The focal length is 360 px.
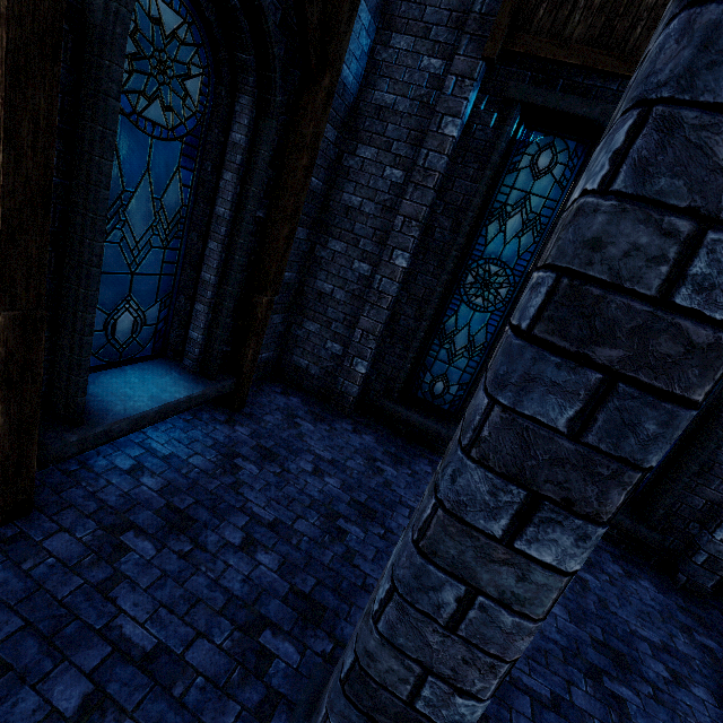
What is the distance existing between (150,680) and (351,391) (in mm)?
4630

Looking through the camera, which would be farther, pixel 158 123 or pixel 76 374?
pixel 158 123

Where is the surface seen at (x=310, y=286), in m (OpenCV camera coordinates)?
(-0.93, -1.35, 6.52)

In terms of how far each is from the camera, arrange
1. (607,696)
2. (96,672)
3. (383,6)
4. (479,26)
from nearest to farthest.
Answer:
(96,672), (607,696), (479,26), (383,6)

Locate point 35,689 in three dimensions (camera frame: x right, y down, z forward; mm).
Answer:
(-1948, 1961, 2160)

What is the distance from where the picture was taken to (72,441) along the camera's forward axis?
3.22 metres

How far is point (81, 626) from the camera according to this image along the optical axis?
251cm

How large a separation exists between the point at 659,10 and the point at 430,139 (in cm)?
283

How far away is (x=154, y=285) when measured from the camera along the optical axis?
4238 mm

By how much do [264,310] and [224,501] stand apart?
251cm

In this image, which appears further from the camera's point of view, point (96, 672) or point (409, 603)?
point (96, 672)

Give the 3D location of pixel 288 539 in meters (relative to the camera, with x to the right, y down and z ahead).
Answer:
(-0.76, 1.85, 3.76)

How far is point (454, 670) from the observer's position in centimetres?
128

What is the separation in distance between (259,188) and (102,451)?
341cm

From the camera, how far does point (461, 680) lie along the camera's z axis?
1282 millimetres

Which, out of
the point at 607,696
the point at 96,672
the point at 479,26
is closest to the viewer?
the point at 96,672

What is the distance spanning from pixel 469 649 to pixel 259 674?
217 cm

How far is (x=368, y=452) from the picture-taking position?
5809 mm

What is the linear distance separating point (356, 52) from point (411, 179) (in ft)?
6.09

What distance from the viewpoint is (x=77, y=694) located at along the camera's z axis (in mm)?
2203

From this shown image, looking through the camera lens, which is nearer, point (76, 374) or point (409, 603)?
point (409, 603)

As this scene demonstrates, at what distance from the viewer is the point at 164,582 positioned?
9.71ft

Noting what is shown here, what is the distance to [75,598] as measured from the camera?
8.69 ft
